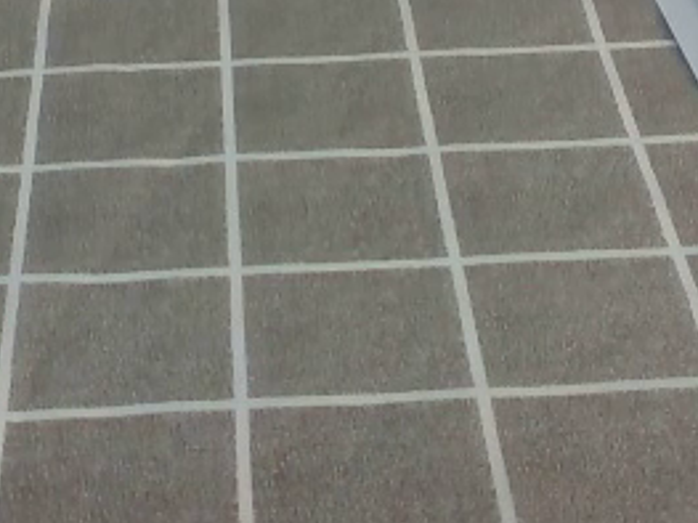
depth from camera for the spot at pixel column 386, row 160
about 38.7 centimetres
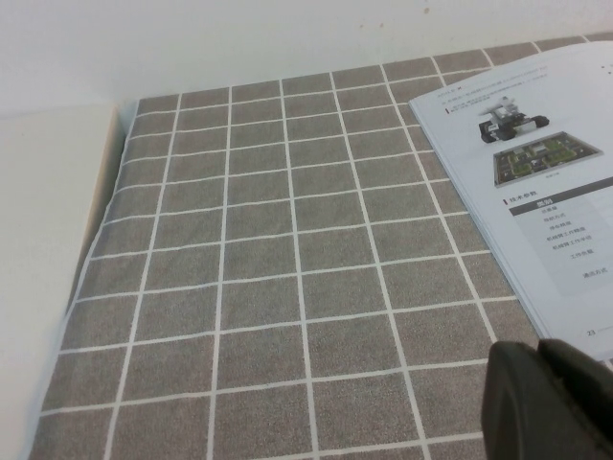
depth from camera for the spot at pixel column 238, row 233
about 39.6 centimetres
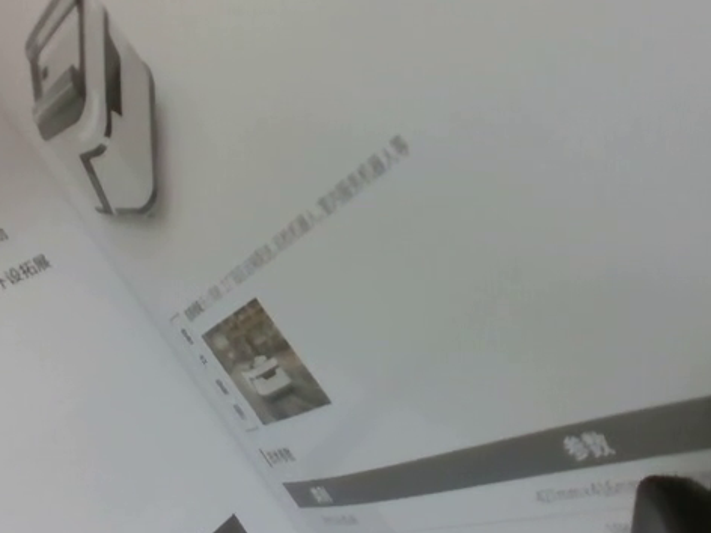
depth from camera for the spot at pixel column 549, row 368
about 13.3 centimetres
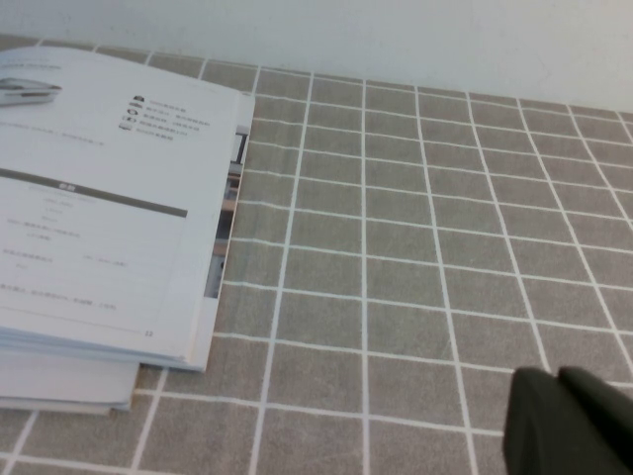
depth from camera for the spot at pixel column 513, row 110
about 57.6 centimetres
